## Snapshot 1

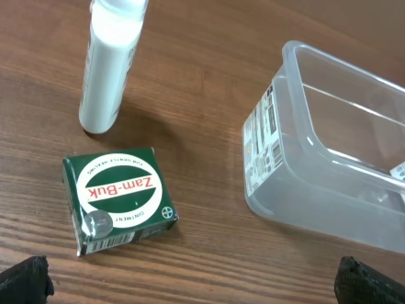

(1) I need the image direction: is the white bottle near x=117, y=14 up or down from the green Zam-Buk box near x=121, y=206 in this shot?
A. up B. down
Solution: A. up
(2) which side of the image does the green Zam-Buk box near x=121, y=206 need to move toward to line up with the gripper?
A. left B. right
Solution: B. right
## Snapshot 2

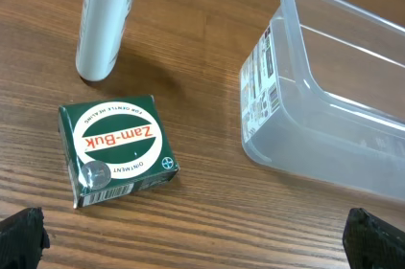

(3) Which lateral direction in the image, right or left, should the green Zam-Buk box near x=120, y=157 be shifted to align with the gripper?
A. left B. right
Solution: B. right
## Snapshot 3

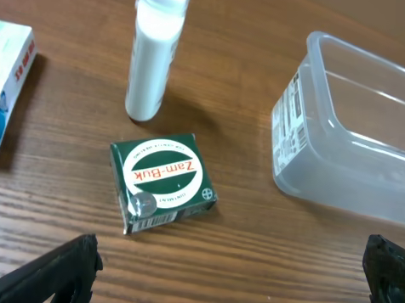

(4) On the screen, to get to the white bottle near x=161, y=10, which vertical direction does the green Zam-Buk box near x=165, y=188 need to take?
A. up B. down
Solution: A. up
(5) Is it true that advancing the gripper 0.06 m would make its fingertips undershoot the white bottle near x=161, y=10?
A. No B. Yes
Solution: B. Yes
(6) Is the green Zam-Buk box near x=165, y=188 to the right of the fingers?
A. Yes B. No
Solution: B. No
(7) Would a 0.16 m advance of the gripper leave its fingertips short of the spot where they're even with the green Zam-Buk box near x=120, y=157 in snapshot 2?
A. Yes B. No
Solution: B. No
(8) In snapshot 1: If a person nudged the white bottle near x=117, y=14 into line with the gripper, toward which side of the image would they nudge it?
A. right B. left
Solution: A. right
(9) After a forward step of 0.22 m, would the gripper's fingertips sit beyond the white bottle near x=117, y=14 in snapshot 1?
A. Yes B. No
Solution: A. Yes
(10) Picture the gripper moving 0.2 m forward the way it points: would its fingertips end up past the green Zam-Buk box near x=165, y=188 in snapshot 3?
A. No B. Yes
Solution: B. Yes
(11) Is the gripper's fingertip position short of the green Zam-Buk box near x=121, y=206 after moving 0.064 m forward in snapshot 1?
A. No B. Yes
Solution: B. Yes
